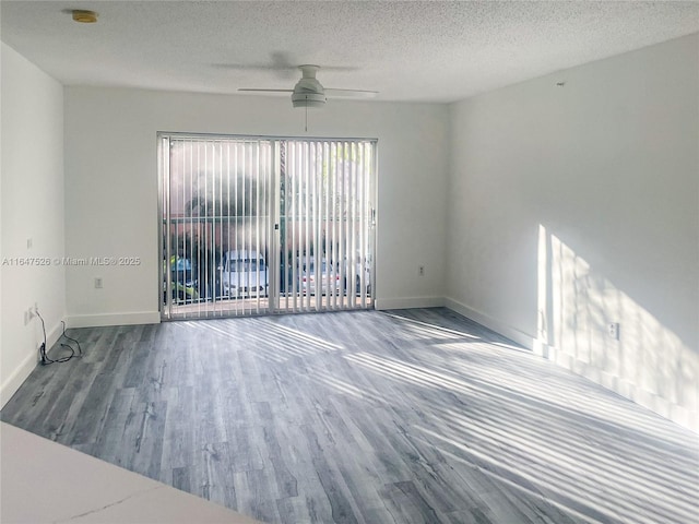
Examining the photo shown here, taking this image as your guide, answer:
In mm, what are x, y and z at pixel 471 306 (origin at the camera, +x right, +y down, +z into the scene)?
(1339, 486, 6555)

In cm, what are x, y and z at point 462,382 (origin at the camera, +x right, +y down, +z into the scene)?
(85, 90, 446)

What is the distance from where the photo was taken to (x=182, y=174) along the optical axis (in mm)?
6316

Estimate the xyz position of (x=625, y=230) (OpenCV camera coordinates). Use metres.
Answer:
(1.93, -0.22, 4.18)

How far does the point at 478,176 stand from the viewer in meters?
6.32

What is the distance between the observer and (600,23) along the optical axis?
3420mm

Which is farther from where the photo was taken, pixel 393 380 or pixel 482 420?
pixel 393 380

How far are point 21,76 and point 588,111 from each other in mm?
4243

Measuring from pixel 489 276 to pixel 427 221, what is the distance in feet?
4.05

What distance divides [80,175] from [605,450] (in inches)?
206

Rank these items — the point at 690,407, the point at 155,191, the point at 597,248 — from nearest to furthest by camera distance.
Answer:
the point at 690,407 < the point at 597,248 < the point at 155,191

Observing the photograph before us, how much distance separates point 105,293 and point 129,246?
538mm

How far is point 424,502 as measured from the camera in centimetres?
276

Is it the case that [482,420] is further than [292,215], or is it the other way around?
[292,215]

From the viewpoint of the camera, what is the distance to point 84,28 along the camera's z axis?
12.0ft

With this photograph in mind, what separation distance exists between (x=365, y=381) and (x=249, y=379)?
2.88ft

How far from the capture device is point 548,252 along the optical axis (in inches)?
201

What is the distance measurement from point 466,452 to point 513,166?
3.17 m

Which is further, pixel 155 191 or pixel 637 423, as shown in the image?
pixel 155 191

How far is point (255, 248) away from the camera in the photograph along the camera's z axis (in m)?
6.61

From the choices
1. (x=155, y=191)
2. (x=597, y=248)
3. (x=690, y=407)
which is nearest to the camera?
(x=690, y=407)

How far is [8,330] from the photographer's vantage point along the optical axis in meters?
4.09

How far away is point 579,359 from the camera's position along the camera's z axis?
4.71 metres
